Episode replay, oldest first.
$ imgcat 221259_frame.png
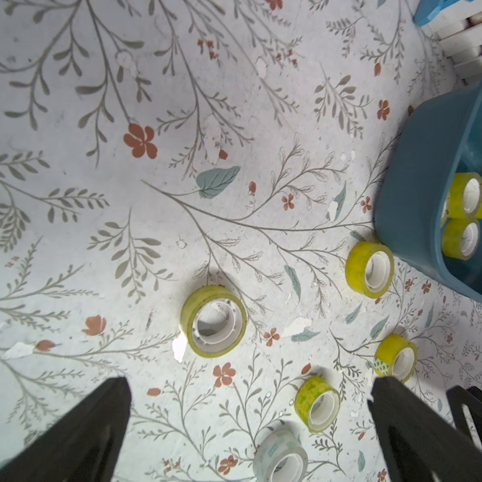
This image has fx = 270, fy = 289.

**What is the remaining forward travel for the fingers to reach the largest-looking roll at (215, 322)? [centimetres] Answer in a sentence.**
Projected onto the approach axis, the distance from the fingertips to the largest-looking roll at (215, 322) comes to 8.9 cm.

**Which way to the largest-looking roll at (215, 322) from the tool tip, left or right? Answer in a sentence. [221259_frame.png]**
To grasp the largest-looking roll at (215, 322), the jaws have to slide left.

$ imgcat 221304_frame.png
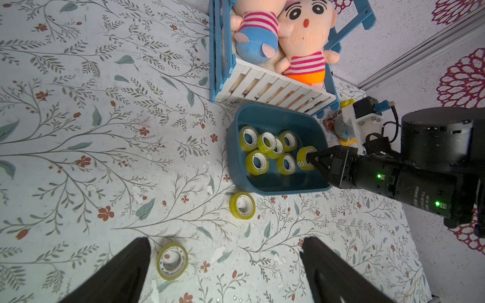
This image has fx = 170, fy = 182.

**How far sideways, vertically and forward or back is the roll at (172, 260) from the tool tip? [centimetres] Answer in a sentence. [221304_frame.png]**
To land the fingertips on the roll at (172, 260), translate the gripper 8.6 cm to the left, 16.3 cm down and 9.3 cm forward.

